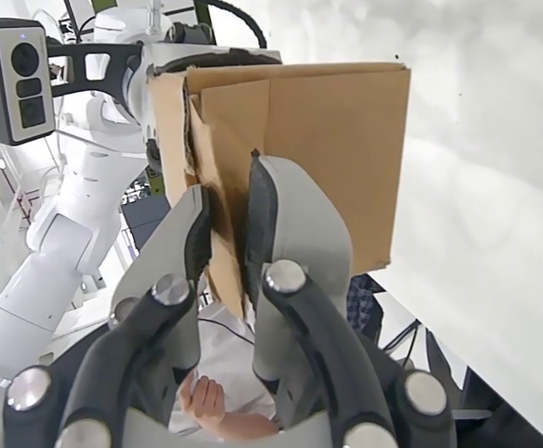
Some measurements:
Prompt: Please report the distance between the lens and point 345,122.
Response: 0.145 m

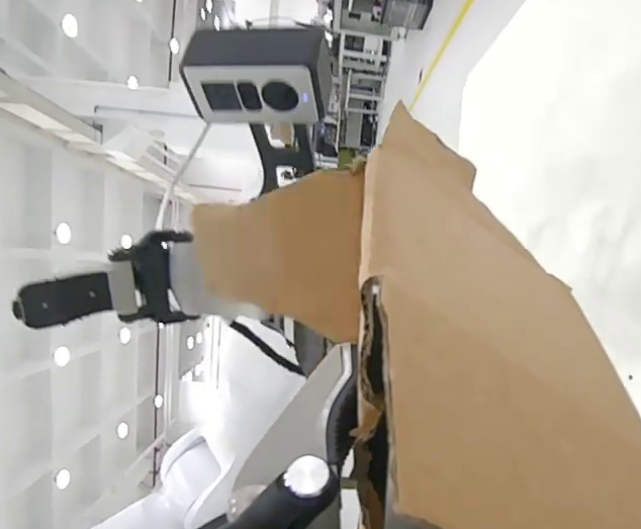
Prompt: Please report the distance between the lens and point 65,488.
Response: 5.406 m

